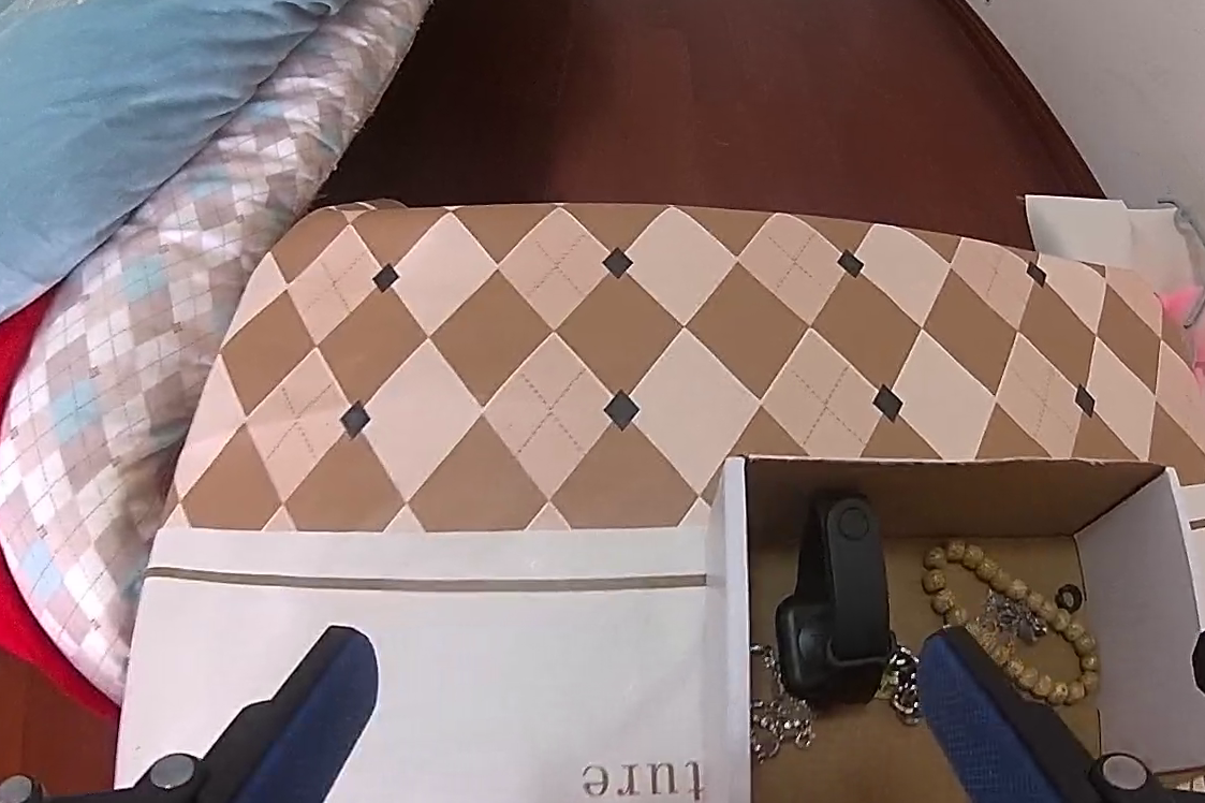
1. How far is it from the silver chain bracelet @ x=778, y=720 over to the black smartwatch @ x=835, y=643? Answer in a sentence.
The distance is about 0.051 m.
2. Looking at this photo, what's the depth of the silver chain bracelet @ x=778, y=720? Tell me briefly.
About 0.223 m from the camera.
